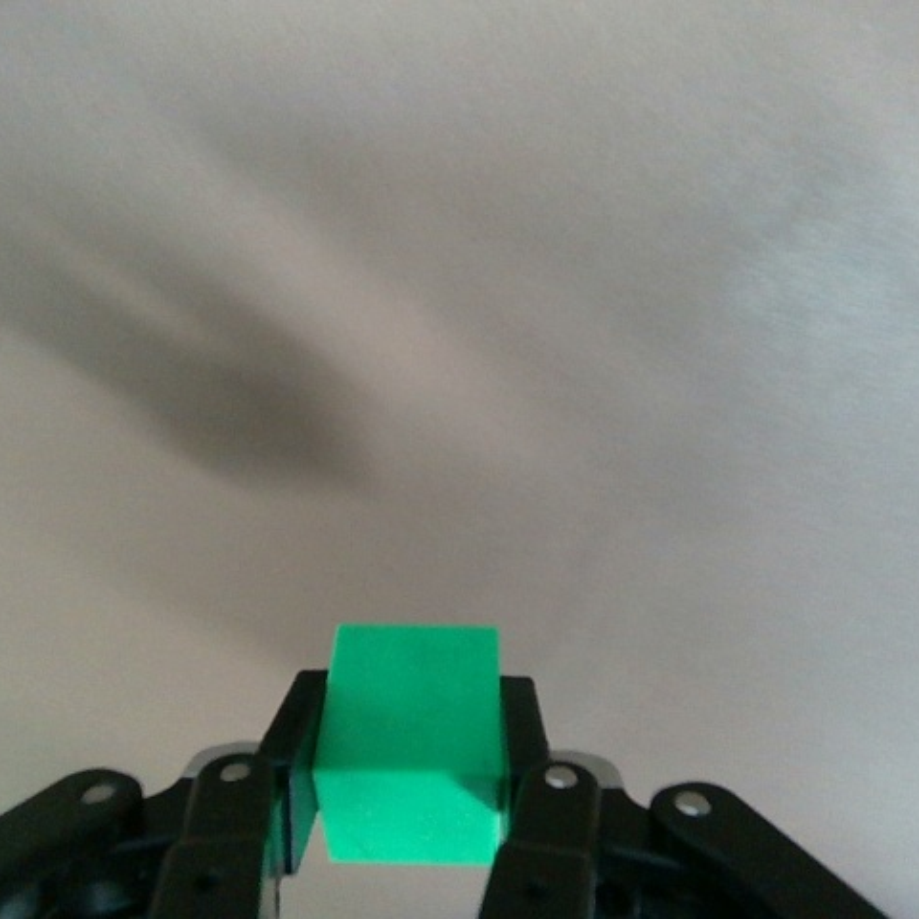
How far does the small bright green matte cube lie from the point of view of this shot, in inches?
Approx. 4.8 inches
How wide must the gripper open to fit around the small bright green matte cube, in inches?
Approx. 1.2 inches
